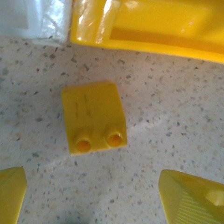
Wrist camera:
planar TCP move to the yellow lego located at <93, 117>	right 0.0 centimetres and up 2.8 centimetres
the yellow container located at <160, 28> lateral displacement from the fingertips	right 2.6 centimetres
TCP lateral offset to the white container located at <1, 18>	left 3.4 centimetres
